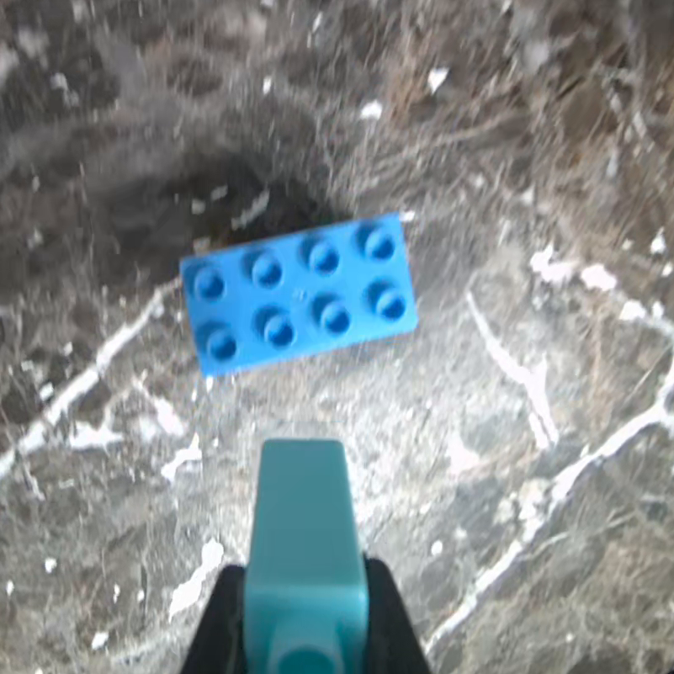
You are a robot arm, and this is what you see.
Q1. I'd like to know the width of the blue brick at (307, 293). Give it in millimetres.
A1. 32 millimetres

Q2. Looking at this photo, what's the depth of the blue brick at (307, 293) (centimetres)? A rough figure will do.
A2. 16 centimetres

